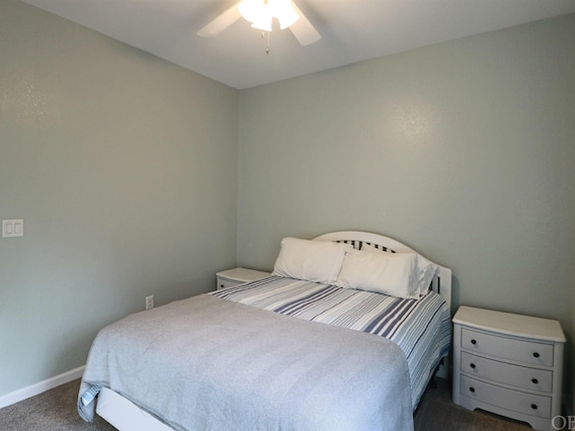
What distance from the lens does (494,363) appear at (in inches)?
81.1

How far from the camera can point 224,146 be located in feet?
11.9

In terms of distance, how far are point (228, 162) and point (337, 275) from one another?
72.5 inches

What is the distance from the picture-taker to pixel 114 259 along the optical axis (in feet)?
8.67

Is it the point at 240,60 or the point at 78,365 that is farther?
the point at 240,60

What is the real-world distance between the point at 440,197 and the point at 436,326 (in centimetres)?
102

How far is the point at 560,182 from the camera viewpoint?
219 cm

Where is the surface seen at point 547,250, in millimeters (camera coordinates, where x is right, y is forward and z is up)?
(1788, 2232, -240)

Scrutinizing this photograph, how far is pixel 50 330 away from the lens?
2278 millimetres

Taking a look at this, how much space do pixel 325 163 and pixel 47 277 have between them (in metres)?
2.47

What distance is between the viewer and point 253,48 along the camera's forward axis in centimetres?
271

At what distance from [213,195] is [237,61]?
1.37 meters

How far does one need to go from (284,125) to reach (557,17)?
7.42 ft

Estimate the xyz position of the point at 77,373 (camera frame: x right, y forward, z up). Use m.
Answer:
(-1.60, 2.44, -1.21)

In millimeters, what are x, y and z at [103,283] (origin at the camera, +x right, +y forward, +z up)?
(-1479, 2578, -550)

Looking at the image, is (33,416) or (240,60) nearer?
(33,416)

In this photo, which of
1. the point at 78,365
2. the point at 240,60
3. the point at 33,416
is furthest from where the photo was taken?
the point at 240,60

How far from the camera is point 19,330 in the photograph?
2.13 meters

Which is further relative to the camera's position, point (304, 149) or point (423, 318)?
point (304, 149)

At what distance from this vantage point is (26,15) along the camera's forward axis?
82.6 inches

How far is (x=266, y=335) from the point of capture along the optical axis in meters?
1.60

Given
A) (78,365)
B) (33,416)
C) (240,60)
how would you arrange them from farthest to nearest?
(240,60), (78,365), (33,416)

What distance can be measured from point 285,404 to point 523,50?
8.99 ft
